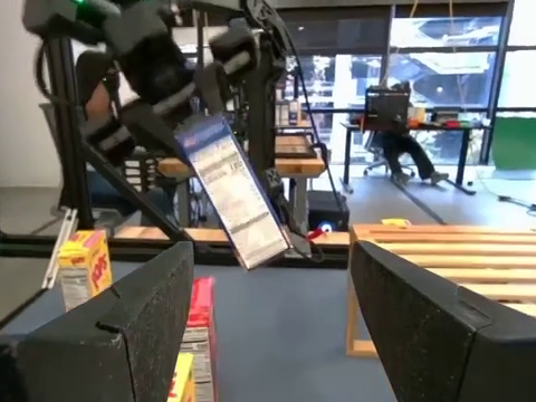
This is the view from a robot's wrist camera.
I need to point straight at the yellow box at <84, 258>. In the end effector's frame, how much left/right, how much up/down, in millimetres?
227 millimetres to the left and 188 millimetres down
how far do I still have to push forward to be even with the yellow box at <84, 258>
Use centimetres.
31.8 centimetres
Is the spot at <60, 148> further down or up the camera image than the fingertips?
up
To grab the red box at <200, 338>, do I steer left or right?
left
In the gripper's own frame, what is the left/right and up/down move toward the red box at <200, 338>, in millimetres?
55 millimetres to the left and 190 millimetres down
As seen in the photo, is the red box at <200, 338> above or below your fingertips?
below
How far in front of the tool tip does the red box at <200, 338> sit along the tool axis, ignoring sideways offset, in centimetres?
17.5 centimetres
